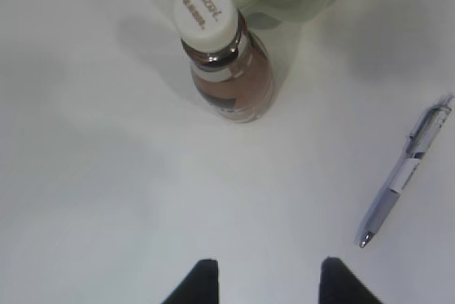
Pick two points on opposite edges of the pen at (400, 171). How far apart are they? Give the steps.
Real span ≈ 14.8 cm
Endpoints: (358, 242), (447, 95)
Apparent span = sqrt((447 - 358)^2 + (242 - 95)^2) = 172 px
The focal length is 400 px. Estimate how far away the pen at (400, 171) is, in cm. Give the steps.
Depth = focal length * real span / apparent span = 400 * 14.8 / 172 = 34.4 cm
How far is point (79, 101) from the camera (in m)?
0.376
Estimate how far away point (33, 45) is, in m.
0.380
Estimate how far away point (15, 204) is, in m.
0.380
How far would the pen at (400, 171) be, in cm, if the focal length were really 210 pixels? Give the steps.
Depth = focal length * real span / apparent span = 210 * 14.8 / 172 = 18.1 cm
